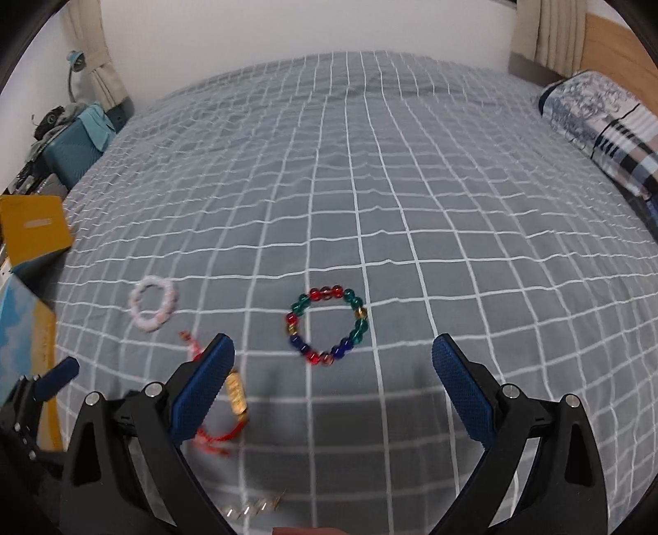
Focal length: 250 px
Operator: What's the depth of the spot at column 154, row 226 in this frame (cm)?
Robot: 28.9 centimeters, roughly.
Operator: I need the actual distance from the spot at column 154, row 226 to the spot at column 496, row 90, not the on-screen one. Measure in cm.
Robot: Just about 95.7 centimeters.
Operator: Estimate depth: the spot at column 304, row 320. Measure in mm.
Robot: Approximately 195 millimeters.
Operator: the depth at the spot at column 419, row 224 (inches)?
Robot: 9.7 inches from the camera.
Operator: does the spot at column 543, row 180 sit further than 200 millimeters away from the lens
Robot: yes
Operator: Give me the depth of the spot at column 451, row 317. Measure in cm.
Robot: 18.4 centimeters.
